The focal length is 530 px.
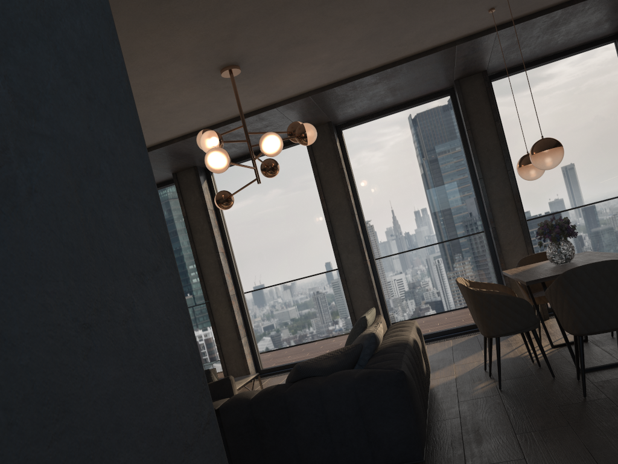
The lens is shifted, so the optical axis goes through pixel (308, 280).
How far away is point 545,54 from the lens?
623 centimetres

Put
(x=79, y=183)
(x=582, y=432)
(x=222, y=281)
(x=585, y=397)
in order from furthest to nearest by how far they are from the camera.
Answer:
(x=222, y=281)
(x=585, y=397)
(x=582, y=432)
(x=79, y=183)

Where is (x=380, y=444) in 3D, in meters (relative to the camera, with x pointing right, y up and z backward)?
(0.39, -0.89, -2.89)

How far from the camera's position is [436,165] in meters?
6.72

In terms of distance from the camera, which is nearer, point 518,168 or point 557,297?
point 557,297

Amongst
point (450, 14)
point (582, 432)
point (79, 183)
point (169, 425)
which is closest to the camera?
point (79, 183)

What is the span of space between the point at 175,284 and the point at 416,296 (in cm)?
635

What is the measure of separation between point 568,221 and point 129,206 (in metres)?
4.31

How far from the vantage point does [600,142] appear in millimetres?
6264

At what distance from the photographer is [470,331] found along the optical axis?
665 centimetres

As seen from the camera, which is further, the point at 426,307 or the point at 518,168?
the point at 426,307

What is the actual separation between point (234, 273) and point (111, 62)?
675cm

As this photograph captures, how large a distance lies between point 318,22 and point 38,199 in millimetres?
4054

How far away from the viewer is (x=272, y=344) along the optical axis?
7.41 metres

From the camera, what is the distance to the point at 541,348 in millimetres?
3995

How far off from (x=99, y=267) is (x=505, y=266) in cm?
631

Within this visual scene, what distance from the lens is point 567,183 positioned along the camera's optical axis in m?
6.38

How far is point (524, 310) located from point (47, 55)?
385cm

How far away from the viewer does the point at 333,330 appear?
7.19 meters

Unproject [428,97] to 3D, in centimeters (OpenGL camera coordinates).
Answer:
(149, 229, -665)

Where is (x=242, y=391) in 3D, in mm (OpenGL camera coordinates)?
(-829, -1382, -6687)

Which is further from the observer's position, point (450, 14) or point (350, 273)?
point (350, 273)

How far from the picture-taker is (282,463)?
304cm
